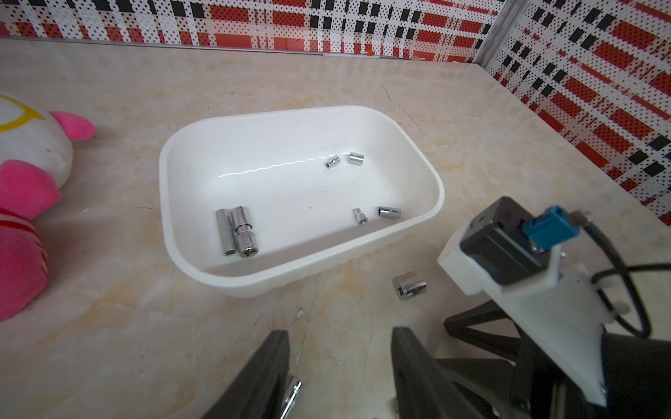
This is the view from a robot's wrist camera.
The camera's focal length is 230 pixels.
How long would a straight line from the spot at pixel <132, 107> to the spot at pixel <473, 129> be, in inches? I'd say 21.6 inches.
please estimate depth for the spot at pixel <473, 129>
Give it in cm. The camera is 45.5 centimeters from the spot at pixel <473, 129>.
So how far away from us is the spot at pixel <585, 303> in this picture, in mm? 116 millimeters or so.
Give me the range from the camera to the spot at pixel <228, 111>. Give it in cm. Close to 34.2 centimeters.
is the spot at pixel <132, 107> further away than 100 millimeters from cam yes
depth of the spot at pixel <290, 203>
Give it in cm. I'd say 26.8 centimeters.
